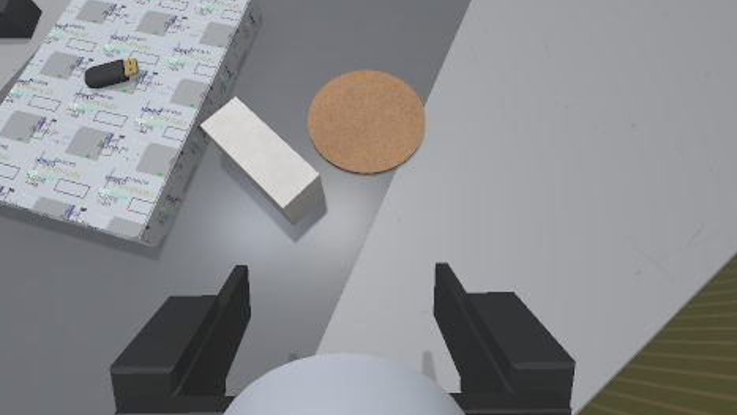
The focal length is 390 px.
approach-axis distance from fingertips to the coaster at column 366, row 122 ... 16.5 centimeters.
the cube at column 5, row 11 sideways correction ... 29.3 centimeters to the left.
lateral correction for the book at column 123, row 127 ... 16.1 centimeters to the left.
